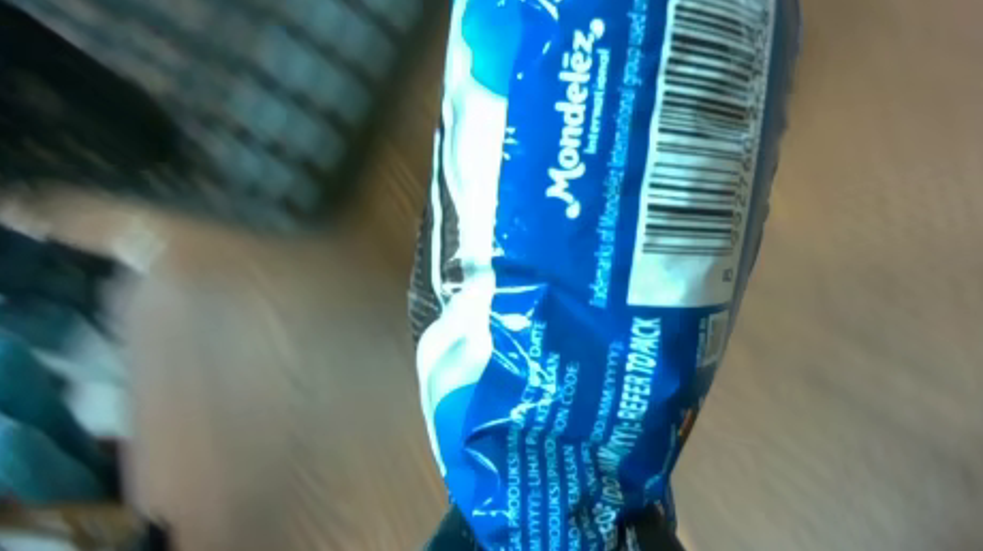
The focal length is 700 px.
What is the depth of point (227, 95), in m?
0.420
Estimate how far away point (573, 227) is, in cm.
7.1
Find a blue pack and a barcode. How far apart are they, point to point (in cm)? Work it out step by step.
Blue pack: at (625, 50), depth ≈ 6.8 cm
Barcode: at (714, 58), depth ≈ 7.1 cm
Offset across the image ≈ 1.0 cm
Depth offset = 7.1 − 6.8 = 0.3 cm
Distance = √(offset across the image² + depth offset²) = √(1.0² + 0.3²) = 1.0 cm
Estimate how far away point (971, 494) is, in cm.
20.1
